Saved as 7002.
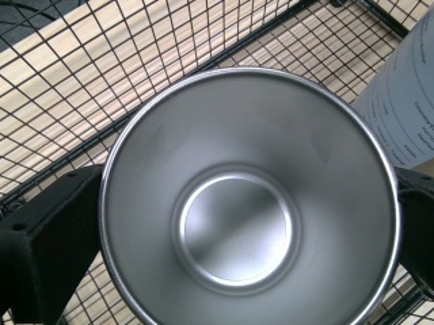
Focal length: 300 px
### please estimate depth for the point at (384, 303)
About 17.1 centimeters.

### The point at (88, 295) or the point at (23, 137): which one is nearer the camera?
The point at (88, 295).

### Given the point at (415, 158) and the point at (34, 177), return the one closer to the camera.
The point at (415, 158).

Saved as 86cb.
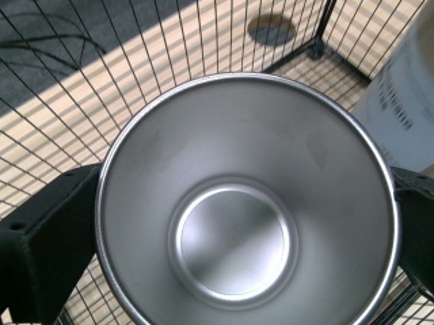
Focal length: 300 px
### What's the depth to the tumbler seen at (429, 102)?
About 10.2 centimeters.

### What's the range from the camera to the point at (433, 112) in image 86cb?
About 10.3 centimeters.

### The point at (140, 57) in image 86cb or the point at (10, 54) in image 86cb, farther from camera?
The point at (10, 54) in image 86cb.

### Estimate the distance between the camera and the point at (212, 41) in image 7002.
About 23.5 centimeters.

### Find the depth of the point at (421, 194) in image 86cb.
About 7.5 centimeters.

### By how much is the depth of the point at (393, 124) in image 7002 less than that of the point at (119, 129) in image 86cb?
13.7 centimeters.

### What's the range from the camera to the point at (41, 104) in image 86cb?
About 27.4 centimeters.

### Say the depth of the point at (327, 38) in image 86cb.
About 30.0 centimeters.

